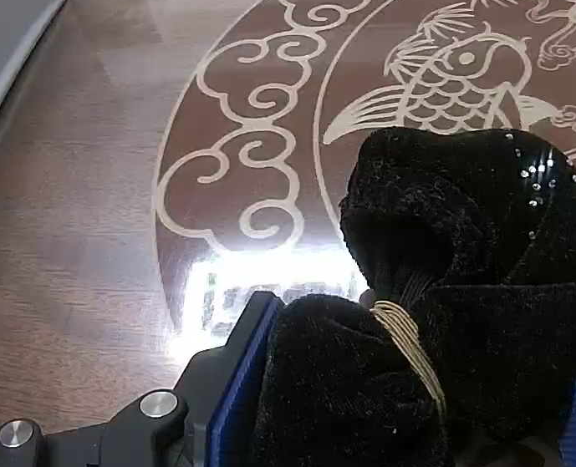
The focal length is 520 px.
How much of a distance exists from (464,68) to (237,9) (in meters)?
0.113

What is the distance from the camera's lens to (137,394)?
0.137 m

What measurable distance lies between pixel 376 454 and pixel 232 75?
6.18 inches

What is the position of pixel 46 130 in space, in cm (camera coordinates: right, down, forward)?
(-10.9, -4.1, 20.9)

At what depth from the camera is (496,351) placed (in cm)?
8.8

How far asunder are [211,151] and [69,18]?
161mm

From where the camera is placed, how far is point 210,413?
0.083 m

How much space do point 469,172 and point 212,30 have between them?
163 millimetres

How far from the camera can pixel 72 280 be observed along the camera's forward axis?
16.3 centimetres

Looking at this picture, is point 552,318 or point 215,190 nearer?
point 552,318

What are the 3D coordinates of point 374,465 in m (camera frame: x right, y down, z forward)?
(0.014, 0.044, 0.089)

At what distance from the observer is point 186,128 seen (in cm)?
18.9

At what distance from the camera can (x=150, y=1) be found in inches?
9.88

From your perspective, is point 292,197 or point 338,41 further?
point 338,41

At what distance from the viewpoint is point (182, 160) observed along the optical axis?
0.180 meters

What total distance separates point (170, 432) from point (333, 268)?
7.7 cm

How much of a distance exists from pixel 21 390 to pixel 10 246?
2.26 inches

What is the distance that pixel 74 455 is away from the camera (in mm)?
78

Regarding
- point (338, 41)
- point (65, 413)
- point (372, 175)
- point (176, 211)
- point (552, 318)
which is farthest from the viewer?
point (338, 41)

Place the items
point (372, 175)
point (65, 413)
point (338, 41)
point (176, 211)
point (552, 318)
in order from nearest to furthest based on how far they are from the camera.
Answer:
point (552, 318)
point (372, 175)
point (65, 413)
point (176, 211)
point (338, 41)

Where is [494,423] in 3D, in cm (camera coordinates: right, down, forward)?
(3.9, 3.9, 9.2)

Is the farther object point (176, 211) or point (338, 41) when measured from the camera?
point (338, 41)

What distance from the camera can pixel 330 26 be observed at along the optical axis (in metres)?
0.206
